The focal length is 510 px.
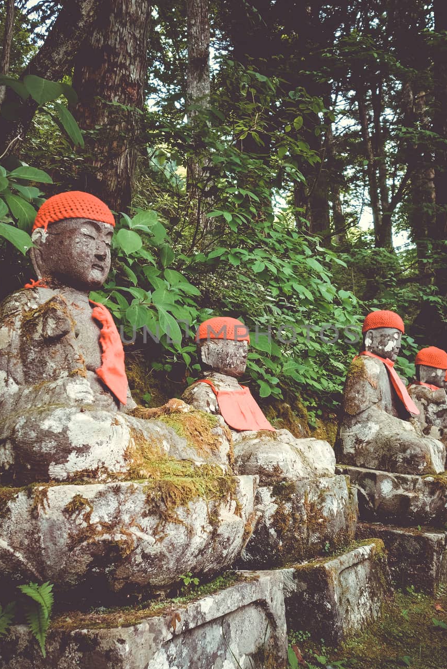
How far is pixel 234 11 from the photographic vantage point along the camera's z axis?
9.84 m

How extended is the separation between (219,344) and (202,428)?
125 cm

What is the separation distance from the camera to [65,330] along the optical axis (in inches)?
87.8

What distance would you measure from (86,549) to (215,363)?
201 centimetres

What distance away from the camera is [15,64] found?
7.85m

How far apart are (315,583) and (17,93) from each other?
2.91 meters

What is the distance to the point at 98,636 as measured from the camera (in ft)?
4.97

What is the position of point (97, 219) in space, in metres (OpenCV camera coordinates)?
(-0.62, -0.57, 2.50)

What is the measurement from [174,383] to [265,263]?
136 cm

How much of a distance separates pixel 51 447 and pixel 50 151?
3129 mm

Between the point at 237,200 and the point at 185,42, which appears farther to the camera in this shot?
the point at 185,42

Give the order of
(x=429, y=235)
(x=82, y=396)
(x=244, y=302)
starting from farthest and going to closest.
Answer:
(x=429, y=235)
(x=244, y=302)
(x=82, y=396)

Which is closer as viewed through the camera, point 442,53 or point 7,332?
point 7,332

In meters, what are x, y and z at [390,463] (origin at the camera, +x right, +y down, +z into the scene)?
(1.25, 0.97, 3.76)

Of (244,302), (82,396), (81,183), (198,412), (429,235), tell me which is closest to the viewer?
(82,396)

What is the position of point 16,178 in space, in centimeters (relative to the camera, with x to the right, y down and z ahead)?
(-118, -89, 293)

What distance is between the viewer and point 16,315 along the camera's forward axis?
2225 millimetres

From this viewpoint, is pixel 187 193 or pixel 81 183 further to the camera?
pixel 187 193

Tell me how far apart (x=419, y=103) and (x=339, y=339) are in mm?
8735

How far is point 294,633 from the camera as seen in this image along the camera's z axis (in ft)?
8.56

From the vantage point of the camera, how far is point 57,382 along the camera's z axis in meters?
2.00

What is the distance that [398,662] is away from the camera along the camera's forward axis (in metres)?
2.48

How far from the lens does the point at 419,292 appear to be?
821 cm
